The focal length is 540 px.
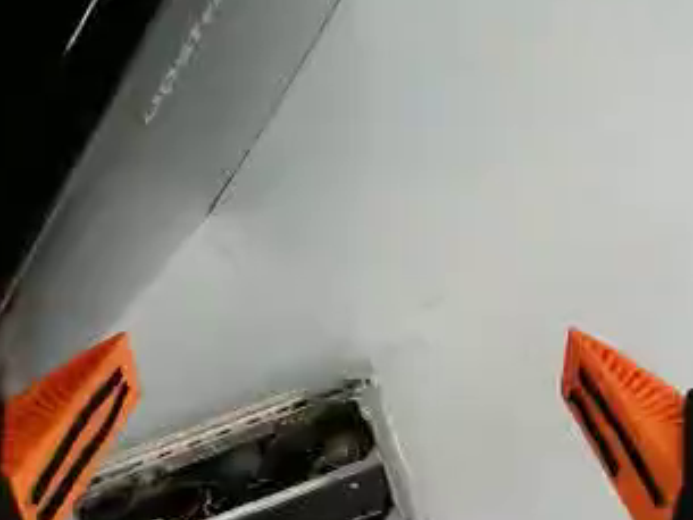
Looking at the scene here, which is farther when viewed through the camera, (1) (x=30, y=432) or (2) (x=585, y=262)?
(2) (x=585, y=262)

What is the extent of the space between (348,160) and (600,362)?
746 mm

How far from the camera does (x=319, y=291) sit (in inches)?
36.31

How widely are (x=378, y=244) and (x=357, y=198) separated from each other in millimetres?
85

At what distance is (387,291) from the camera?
93.6 cm

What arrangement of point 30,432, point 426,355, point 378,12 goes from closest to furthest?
point 30,432, point 378,12, point 426,355

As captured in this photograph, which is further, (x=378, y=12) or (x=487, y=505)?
(x=487, y=505)

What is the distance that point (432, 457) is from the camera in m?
1.03

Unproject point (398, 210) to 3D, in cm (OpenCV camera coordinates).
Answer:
(8.7, -8.5, 90.2)

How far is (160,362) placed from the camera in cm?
93.4

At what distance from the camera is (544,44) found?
858mm

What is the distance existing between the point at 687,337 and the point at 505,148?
0.52 meters

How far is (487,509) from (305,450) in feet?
1.41

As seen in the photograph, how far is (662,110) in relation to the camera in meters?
0.91

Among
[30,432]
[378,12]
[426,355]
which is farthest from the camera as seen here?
[426,355]

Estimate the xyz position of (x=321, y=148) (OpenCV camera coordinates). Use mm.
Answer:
(-40, -181, 861)

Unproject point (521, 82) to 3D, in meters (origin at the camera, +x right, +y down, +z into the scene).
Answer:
(0.287, -0.292, 0.871)

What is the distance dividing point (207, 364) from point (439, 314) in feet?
1.34

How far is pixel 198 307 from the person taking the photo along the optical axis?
910 mm

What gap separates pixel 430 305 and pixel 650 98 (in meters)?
0.51

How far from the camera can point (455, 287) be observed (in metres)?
0.95

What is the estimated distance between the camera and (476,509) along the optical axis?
3.514 ft

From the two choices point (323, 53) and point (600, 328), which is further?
point (600, 328)
